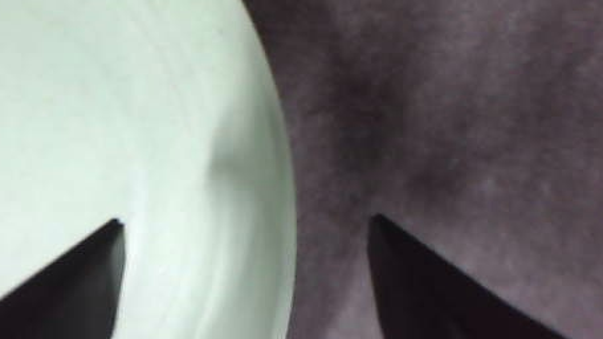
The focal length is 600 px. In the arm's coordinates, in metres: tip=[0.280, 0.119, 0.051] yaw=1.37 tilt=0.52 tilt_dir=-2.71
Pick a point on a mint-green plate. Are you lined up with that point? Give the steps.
Mint-green plate: at (40, 68)
Where the gripper would land: (257, 231)
Gap right in the picture ≈ -0.064 m
Gap up in the picture ≈ 0.037 m
Picture right, in the arm's axes = (cos(yaw), sin(yaw)) = (cos(1.37), sin(1.37)) = (0.199, 0.980)
Picture up, in the arm's axes = (-sin(yaw), cos(yaw)) = (-0.980, 0.199)
Move = gap right · picture right + gap up · picture up = -0.064 · (0.199, 0.980) + 0.037 · (-0.980, 0.199) = (-0.049, -0.055) m
New position = tip + move = (0.280, 0.119) + (-0.049, -0.055) = (0.231, 0.064) m
Distance to move = √((-0.049)² + (-0.055)²) = 0.074 m
Lined up (within 0.02 m)? 0.074 ≥ 0.02, so no
